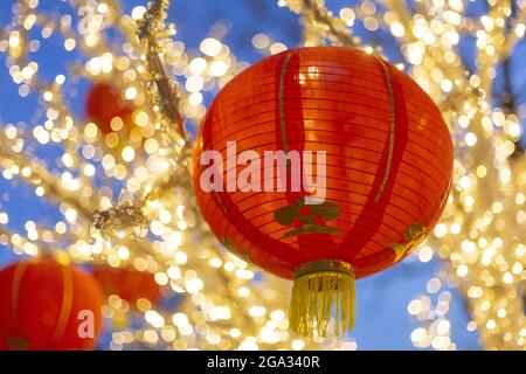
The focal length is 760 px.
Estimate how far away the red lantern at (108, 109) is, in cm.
344.5
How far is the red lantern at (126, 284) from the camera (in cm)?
370.3
